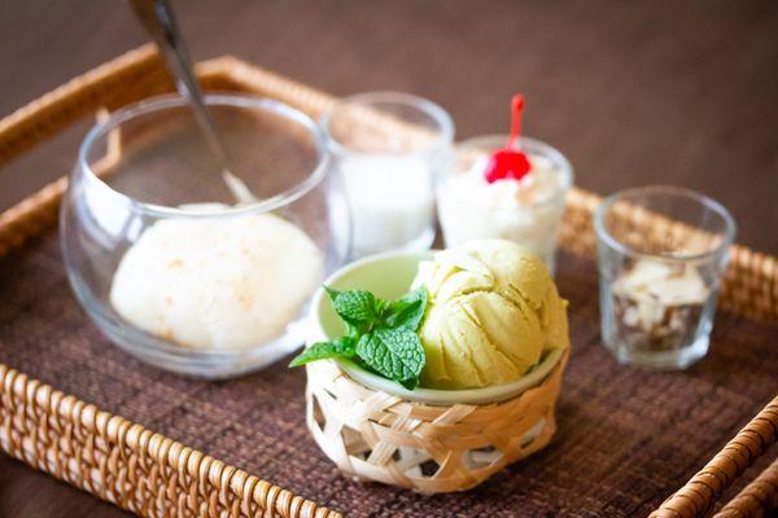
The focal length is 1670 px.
Q1. Depth comparison between the green ceramic bowl at x=390, y=288 and the glass of coconut milk at x=389, y=166: which is farther?
A: the glass of coconut milk
B: the green ceramic bowl
A1. A

Q2. What's the spatial distance between the green ceramic bowl at x=390, y=288 and the glass of coconut milk at x=389, y=166?
A: 2 inches
B: 10 inches
C: 1 inch
D: 5 inches
A2. D

Q3. How far should the jaws open to grab the green ice cream scoop?
A: 11 inches
B: 2 inches
C: 4 inches
D: 6 inches
A3. B

Q4. Estimate the glass of coconut milk at x=389, y=166's real width, not how big it looks in the image. Roughly is fine.
A4. 2 inches.

Q5. Determine the distance from the green ice cream scoop at x=488, y=315 to the bamboo basket at x=425, y=431. Roughly is fine.
A5. 2 inches.

Q6. Longest visible extent of the white dessert at x=217, y=280?
A: 3 inches
B: 2 inches
A6. A

